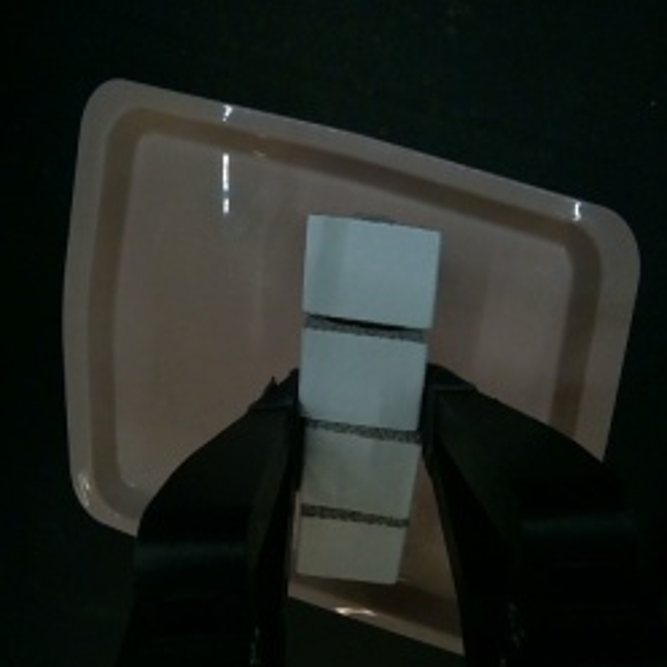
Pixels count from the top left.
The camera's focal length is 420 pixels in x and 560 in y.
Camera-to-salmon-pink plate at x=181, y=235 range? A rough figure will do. Around 7 inches
